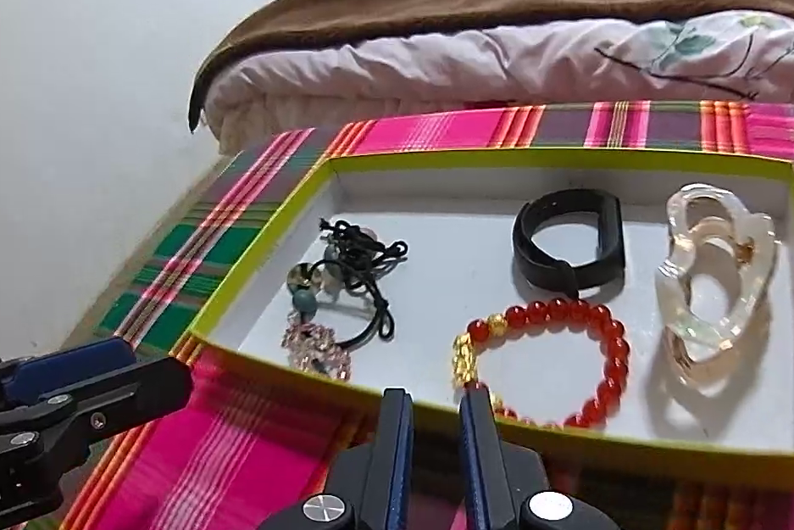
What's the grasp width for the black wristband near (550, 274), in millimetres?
Approximately 52 millimetres.
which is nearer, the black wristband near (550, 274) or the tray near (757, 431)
The tray.
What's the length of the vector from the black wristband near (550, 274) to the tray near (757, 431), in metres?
Approximately 0.112 metres.
